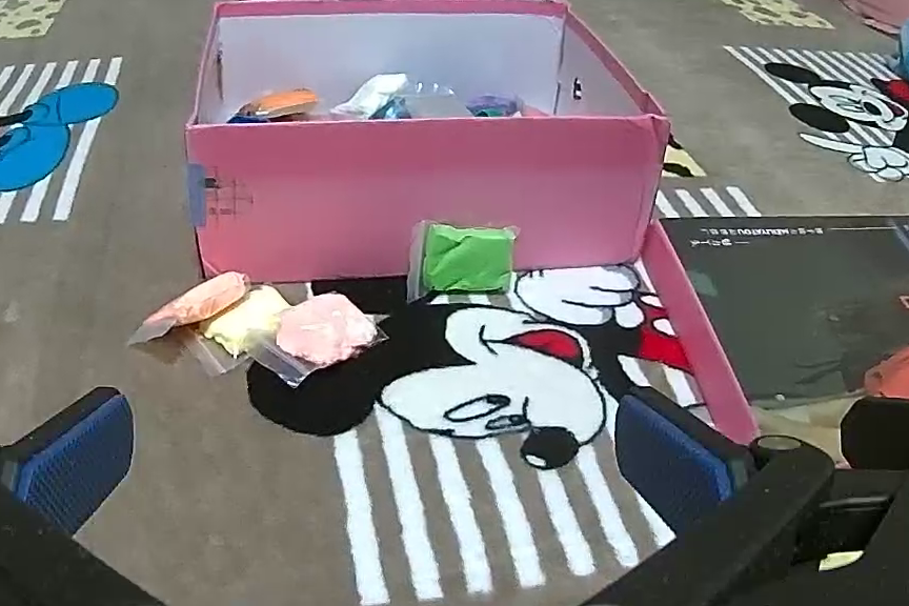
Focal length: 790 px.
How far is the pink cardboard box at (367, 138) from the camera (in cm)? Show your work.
True span ≈ 28.0 cm
Edge pixels: (186, 143), (668, 132)
Span in the image = √((668 − 186)² + (143 − 132)²) = 482 px
Depth = focal length × true span / span in the image = 790 × 28.0 / 482 = 45.9 cm
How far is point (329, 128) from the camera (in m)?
0.425
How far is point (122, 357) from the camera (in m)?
0.416
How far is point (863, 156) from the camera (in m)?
0.649
